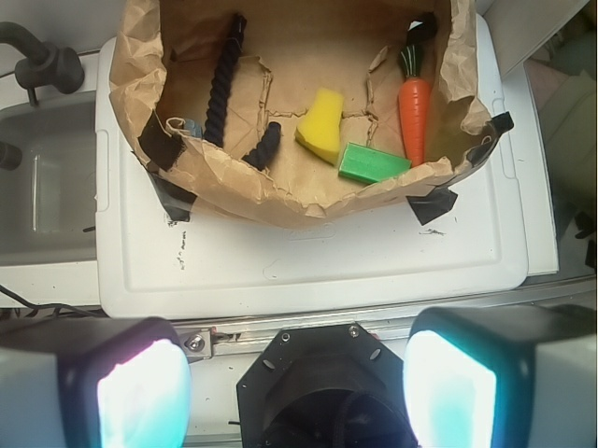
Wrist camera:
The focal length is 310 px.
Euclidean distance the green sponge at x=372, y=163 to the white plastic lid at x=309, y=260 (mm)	106
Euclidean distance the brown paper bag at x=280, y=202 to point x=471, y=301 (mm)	231
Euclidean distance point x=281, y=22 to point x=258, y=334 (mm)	296
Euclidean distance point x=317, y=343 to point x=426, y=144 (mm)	200
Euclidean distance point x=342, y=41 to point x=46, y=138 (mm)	350
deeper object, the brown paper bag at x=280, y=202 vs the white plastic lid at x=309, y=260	white plastic lid
